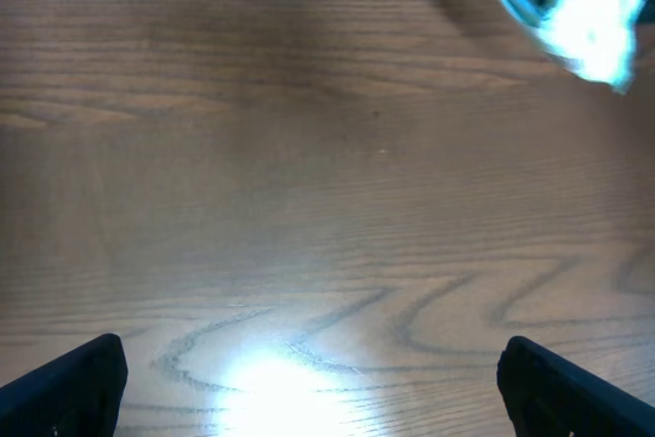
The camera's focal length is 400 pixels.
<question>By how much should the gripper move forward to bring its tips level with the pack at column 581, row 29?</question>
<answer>Roughly 15.7 centimetres</answer>
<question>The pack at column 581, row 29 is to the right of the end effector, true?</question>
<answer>Yep</answer>
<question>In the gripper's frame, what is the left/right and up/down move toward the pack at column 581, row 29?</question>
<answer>14.3 centimetres to the right / 7.2 centimetres up</answer>
